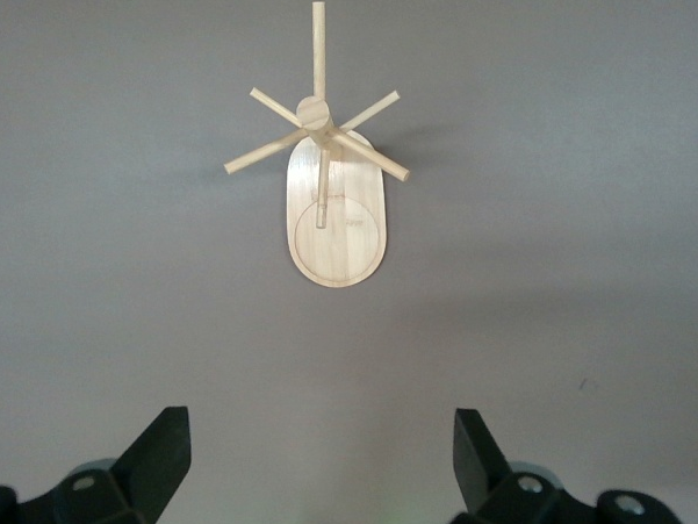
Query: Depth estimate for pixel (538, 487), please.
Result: 0.103 metres
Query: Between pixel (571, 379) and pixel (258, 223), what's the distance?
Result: 0.512 metres
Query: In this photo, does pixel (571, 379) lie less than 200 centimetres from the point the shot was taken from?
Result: Yes
